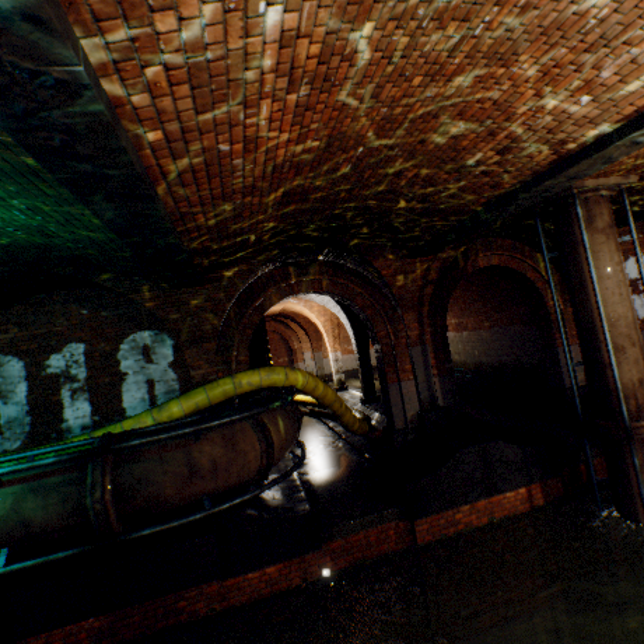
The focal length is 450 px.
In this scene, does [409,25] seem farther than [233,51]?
Yes

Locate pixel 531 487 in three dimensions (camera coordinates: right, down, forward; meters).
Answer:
(4.27, 3.32, 9.00)

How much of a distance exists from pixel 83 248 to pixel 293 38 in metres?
4.89

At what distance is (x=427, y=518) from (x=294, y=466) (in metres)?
3.07

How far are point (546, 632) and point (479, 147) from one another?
9.33 m

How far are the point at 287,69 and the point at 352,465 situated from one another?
944 cm

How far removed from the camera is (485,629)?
8.66 metres

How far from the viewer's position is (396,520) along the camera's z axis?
8.70 metres

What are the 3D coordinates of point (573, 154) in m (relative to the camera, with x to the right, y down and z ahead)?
(2.88, -1.92, 4.71)

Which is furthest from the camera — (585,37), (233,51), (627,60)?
(627,60)

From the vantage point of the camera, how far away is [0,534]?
18.9 feet

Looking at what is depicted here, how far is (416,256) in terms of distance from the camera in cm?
988

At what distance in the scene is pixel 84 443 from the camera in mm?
6815

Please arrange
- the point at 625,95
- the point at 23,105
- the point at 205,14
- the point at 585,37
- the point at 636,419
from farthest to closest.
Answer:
the point at 636,419
the point at 625,95
the point at 585,37
the point at 23,105
the point at 205,14

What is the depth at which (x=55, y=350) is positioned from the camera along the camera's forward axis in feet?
32.2

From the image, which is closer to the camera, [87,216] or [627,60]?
[627,60]

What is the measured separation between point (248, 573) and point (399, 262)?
21.8 feet

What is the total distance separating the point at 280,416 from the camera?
7500mm

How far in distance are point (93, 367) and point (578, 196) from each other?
33.1 feet

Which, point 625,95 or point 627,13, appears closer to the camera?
point 627,13

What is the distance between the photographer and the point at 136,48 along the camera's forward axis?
2304mm

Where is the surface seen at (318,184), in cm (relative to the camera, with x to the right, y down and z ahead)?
(-2, -175, 553)

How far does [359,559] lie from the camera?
834cm
